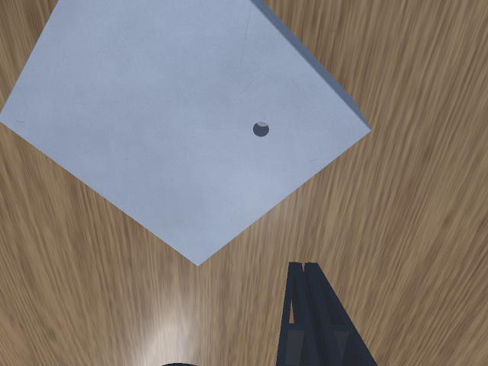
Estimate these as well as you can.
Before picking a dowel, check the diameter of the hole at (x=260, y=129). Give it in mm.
8
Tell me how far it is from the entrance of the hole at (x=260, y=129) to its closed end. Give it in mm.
14
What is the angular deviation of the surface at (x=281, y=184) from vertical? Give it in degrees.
90
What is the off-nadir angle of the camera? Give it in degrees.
31
